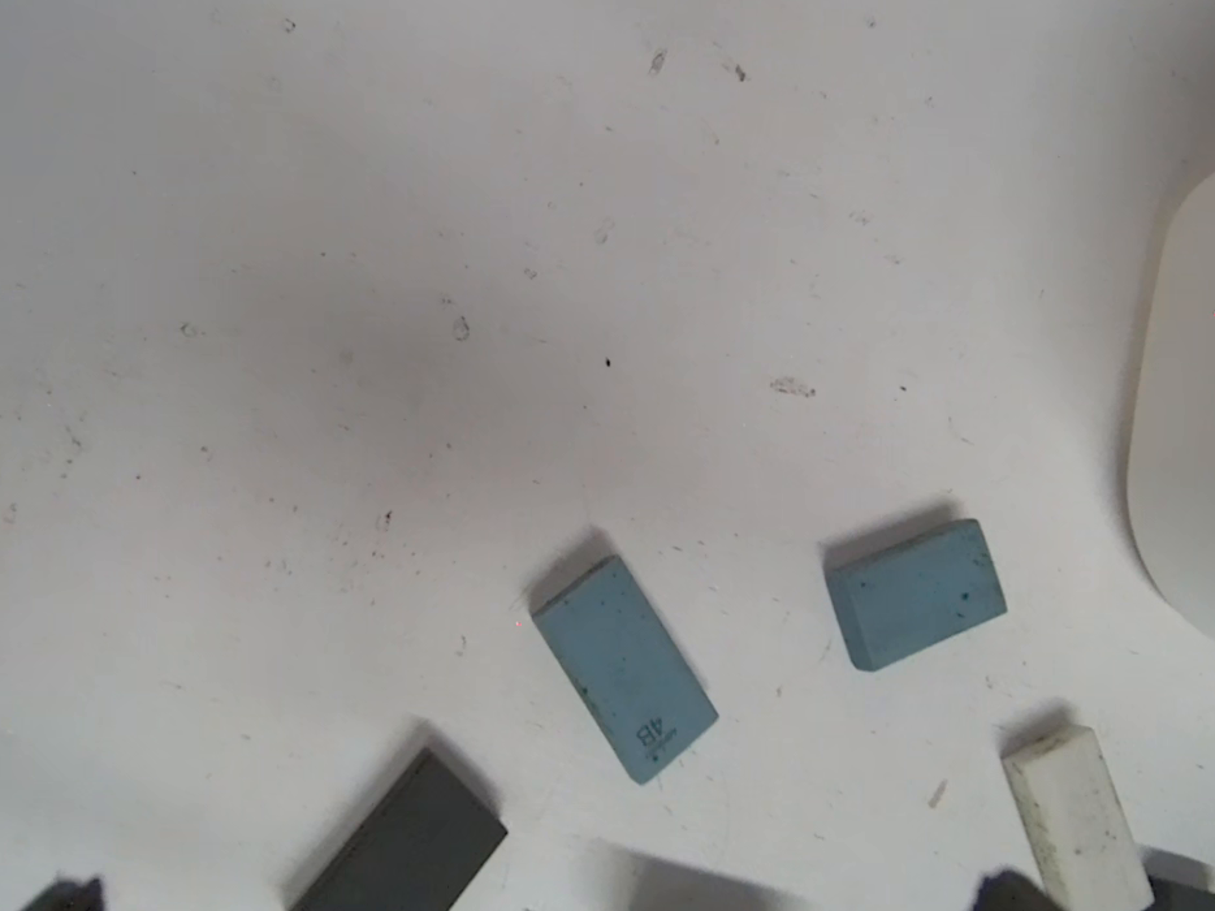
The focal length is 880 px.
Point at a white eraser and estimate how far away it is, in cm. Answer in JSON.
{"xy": [1073, 823], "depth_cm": 22.8}
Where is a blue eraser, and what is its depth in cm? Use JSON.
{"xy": [614, 650], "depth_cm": 20.7}
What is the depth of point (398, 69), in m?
0.23
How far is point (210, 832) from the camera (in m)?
0.19
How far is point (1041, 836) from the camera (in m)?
0.23
